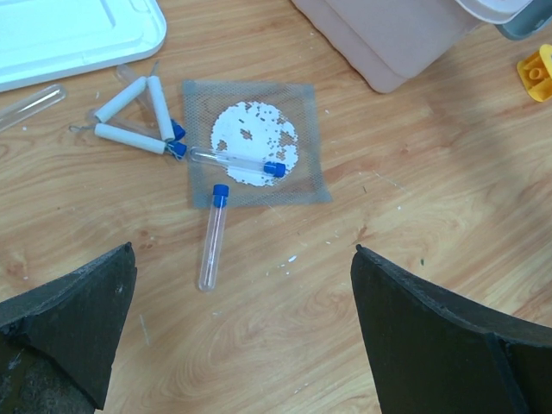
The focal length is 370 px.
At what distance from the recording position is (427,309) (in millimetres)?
91

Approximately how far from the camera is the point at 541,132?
0.486 meters

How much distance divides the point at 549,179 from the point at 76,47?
52.8cm

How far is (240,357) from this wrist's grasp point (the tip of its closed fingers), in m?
0.166

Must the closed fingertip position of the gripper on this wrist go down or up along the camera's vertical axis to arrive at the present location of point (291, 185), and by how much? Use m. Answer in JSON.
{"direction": "up", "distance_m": 0.038}

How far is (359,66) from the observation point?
0.402m

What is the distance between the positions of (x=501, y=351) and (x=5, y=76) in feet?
1.152

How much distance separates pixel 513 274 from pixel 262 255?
0.884 feet

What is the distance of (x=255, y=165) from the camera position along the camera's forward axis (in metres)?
0.334

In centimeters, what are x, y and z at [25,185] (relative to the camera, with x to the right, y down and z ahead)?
(-19.1, -1.6, 26.8)

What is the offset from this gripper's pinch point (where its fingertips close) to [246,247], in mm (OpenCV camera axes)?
(-12, 16, 163)

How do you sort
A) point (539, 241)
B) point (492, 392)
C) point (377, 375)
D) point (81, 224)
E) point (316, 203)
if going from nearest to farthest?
point (492, 392), point (377, 375), point (81, 224), point (316, 203), point (539, 241)

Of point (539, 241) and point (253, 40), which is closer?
point (253, 40)

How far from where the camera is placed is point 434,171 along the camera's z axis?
1.337 ft

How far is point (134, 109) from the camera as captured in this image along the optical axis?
316 mm

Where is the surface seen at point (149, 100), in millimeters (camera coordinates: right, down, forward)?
(-111, -94, 320)

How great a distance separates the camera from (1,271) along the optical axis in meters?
0.246

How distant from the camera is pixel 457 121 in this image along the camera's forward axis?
1.455 ft

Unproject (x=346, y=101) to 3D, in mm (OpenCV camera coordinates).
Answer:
(73, -111, 398)

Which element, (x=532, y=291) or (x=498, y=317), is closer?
(x=498, y=317)

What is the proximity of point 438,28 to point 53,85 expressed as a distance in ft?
1.049

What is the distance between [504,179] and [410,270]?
0.178 meters

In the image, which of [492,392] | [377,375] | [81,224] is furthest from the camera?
[81,224]

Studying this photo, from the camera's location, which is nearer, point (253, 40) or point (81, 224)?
point (81, 224)

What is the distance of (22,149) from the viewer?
0.904ft

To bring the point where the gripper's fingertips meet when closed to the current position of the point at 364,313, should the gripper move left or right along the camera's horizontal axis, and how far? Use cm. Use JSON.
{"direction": "right", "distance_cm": 4.4}

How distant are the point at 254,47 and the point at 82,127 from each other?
18.9cm
